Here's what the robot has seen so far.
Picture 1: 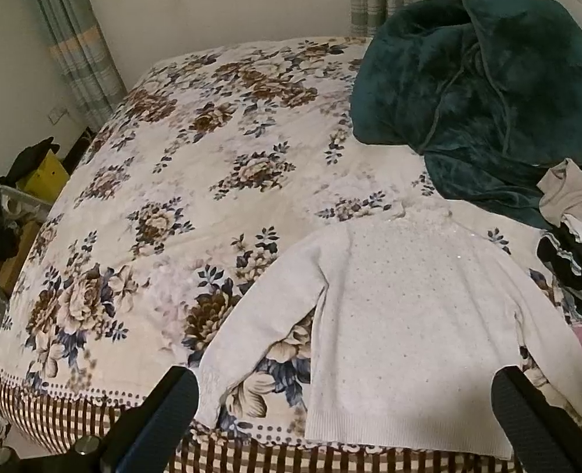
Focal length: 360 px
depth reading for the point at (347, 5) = 1.58 metres
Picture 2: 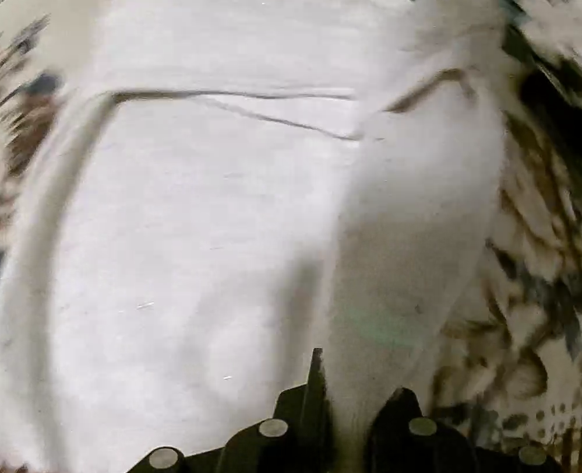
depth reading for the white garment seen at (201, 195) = 0.26 metres
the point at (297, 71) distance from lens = 0.32 metres
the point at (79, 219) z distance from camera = 0.25 metres
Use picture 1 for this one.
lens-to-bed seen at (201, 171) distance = 1.07 metres
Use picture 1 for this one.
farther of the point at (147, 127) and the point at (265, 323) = the point at (147, 127)
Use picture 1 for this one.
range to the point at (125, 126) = 1.36 metres
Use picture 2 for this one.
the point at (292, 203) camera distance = 0.26 metres
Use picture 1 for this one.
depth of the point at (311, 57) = 1.39 metres
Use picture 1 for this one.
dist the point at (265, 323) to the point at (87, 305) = 0.51 metres
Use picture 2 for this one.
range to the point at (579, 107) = 0.31 metres
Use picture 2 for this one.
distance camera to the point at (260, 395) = 0.21 metres
